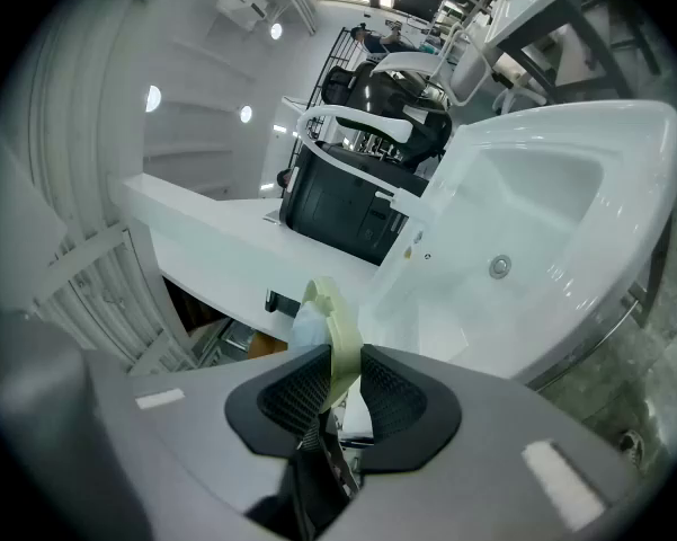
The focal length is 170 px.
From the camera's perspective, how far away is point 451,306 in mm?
386

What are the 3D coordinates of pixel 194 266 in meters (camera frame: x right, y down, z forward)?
(-1.480, -0.030, 1.473)

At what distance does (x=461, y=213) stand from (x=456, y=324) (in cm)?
26.3

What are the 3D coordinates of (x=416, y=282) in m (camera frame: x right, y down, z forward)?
(0.220, 0.035, 0.454)

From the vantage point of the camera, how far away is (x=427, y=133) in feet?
2.56

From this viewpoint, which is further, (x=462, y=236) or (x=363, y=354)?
(x=462, y=236)

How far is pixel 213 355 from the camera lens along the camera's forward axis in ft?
8.96

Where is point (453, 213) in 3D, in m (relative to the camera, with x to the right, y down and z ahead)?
(0.269, -0.133, 0.339)

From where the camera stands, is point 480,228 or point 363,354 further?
point 480,228

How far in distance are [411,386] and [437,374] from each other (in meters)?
0.01

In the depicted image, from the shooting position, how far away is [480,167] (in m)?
0.26

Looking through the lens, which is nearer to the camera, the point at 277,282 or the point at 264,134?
the point at 277,282

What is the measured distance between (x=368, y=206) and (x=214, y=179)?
5789 millimetres

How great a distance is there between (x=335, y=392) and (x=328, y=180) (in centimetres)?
85.8

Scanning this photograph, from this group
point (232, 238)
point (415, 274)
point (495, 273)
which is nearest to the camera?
point (495, 273)

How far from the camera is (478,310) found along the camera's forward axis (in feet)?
1.03

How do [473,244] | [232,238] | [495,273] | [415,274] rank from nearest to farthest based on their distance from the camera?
[495,273] < [473,244] < [415,274] < [232,238]

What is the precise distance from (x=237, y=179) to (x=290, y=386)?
601.3 cm

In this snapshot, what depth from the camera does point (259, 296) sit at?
1.54 m

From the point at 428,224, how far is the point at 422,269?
0.401ft

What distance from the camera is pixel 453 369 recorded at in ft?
0.22

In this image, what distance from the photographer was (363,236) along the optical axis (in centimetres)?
86.2

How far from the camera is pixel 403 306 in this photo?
48.8 centimetres
